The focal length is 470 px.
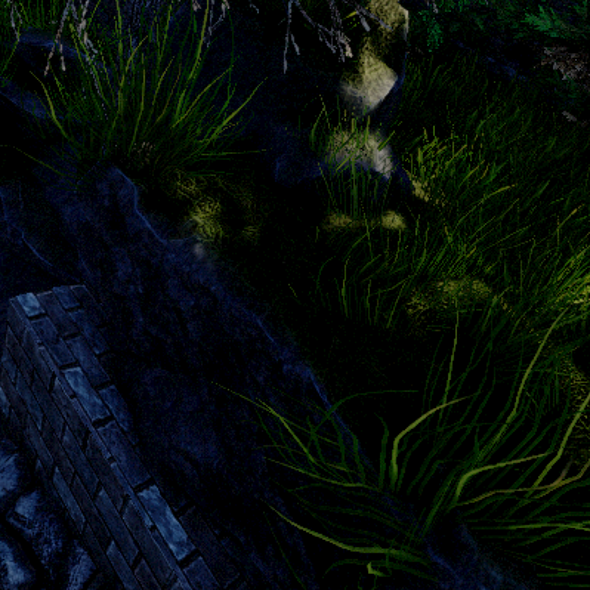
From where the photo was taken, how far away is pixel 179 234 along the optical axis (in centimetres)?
231

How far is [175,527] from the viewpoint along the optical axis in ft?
7.26

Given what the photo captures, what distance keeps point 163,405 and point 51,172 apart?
9.72 feet

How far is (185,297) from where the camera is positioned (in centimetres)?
226

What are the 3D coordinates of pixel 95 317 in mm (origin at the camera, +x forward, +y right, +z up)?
(2868, -1159, -106)

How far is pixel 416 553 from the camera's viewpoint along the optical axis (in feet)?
5.25

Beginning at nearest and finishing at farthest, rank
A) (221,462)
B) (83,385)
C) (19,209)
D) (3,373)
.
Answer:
(221,462) < (83,385) < (3,373) < (19,209)

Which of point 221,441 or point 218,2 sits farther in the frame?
point 218,2

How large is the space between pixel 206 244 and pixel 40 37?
384 cm

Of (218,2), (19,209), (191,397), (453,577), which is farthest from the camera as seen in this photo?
(19,209)

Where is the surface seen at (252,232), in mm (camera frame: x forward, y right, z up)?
(2427, -216, 335)

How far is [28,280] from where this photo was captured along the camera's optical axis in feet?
12.7

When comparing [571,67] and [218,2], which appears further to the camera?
[571,67]

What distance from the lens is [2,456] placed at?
3.12 meters

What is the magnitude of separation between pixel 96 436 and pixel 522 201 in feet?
11.6

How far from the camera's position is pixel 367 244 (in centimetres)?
260

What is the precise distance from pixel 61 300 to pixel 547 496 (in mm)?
2651

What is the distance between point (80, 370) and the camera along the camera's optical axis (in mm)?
2584

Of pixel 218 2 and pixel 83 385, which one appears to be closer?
pixel 83 385

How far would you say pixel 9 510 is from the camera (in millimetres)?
2940

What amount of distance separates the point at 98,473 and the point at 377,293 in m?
1.59

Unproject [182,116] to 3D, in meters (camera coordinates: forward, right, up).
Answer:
(2.58, -0.62, 1.01)

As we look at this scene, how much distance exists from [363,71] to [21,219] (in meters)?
2.94
